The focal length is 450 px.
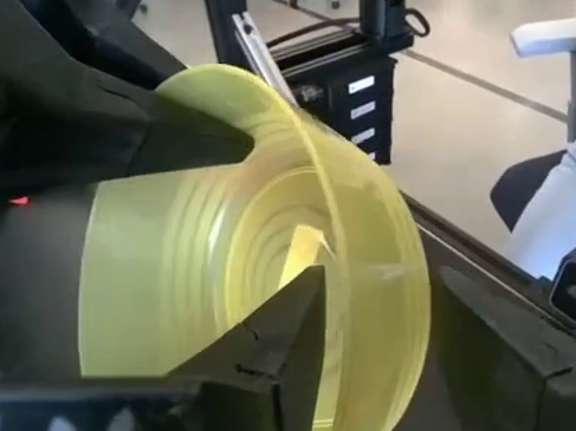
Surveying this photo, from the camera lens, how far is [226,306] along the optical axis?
0.542 feet

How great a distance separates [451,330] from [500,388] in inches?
0.79

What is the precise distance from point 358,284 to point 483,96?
2.361 metres

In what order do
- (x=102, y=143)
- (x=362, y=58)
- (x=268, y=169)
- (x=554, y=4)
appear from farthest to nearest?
(x=554, y=4)
(x=362, y=58)
(x=268, y=169)
(x=102, y=143)

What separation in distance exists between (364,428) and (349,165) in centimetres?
5.8

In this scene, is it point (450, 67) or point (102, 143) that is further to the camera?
point (450, 67)

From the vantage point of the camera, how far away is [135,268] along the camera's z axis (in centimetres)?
16.8

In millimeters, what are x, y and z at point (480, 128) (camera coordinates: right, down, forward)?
(870, -395, 1936)

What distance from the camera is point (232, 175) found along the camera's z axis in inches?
6.10

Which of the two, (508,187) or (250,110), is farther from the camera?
(508,187)

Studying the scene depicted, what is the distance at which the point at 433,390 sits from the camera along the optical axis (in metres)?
0.247

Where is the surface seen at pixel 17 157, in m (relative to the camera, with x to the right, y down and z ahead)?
(-0.068, -0.015, 0.122)

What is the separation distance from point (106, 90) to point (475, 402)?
4.34 inches

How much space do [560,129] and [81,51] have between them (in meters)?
2.175

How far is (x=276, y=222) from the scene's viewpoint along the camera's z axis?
15.1 centimetres

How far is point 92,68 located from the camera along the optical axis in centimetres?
11.8

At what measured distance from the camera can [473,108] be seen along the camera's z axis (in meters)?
2.080

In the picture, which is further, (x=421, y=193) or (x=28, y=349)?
(x=421, y=193)

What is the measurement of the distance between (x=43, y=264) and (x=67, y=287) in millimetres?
40

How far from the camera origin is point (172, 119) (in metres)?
0.127

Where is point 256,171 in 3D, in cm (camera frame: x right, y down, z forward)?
(-1.0, -1.5, 15.0)

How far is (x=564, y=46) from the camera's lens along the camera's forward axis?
852mm

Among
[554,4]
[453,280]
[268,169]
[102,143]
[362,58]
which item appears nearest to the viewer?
[453,280]
